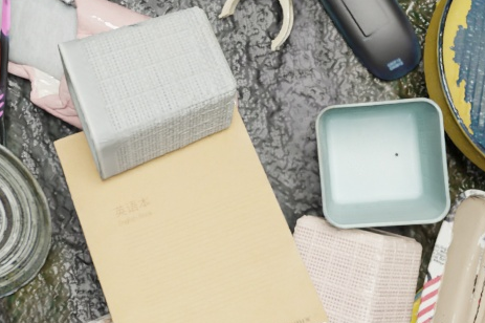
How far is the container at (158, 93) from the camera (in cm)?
73.4
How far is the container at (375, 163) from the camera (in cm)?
74.5
